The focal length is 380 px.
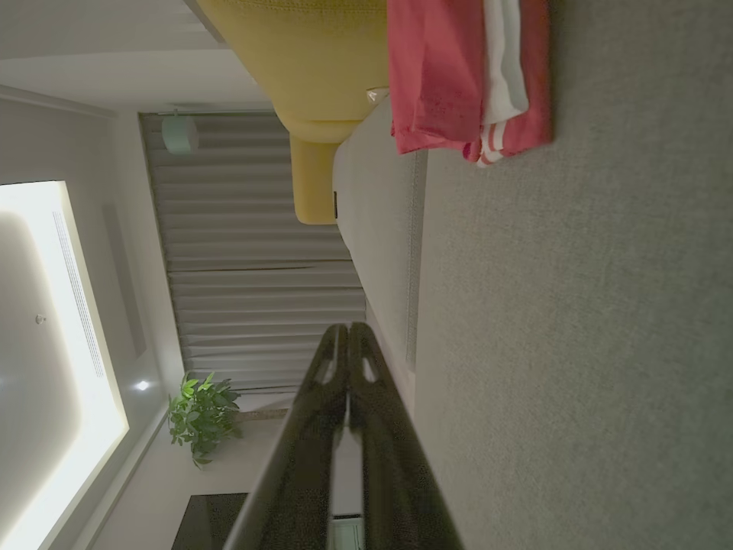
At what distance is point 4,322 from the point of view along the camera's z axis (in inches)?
86.05

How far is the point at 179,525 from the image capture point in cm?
250.7

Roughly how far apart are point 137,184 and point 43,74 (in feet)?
5.704

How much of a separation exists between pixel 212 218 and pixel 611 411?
3981 millimetres

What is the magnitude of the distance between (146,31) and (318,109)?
96.2 centimetres

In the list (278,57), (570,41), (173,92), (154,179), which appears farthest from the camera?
(154,179)

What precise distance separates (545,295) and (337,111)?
1.265 m

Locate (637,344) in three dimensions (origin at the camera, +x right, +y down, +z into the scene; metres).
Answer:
(0.097, 0.025, 0.137)

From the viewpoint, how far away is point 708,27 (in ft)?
0.372

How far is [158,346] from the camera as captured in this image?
3.976 metres

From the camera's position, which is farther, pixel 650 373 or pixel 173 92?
pixel 173 92

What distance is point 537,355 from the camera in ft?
0.624

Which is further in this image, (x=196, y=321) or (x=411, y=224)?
(x=196, y=321)

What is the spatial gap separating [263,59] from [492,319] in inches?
25.00

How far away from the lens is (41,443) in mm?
2388

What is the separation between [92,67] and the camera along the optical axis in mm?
1803

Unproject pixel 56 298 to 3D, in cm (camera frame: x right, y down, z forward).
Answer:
(-235.7, 17.1, 268.3)

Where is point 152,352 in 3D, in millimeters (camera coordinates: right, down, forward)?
(-2386, 859, 3985)

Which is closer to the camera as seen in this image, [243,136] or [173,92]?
[173,92]

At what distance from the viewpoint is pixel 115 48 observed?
159.0cm

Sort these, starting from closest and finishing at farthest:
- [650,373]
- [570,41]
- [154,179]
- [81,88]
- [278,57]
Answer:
[650,373], [570,41], [278,57], [81,88], [154,179]

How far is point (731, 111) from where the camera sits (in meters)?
0.108

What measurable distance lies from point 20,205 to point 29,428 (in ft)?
4.954
